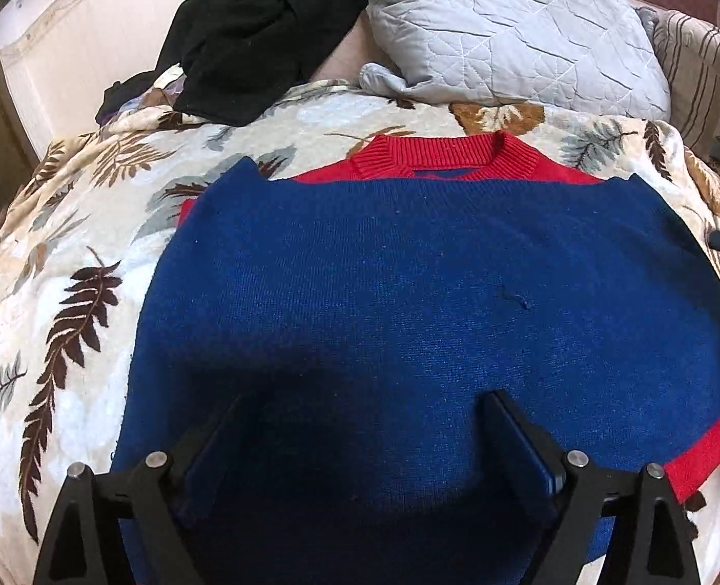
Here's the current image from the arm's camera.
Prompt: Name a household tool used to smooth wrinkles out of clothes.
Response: A clothes iron

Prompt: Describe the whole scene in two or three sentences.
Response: A blue knit garment with a red ribbed collar showing behind it lies spread out on a cream cover printed with leaves. Black fabric, a pale quilted pillow and a striped cushion or cloth are in the background. Dark gripper fingers reach in from the bottom edge.

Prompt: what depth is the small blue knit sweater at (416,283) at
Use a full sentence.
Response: The range from the camera to the small blue knit sweater at (416,283) is 5.2 inches.

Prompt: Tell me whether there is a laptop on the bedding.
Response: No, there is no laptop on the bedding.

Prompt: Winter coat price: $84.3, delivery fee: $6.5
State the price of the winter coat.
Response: $84.3

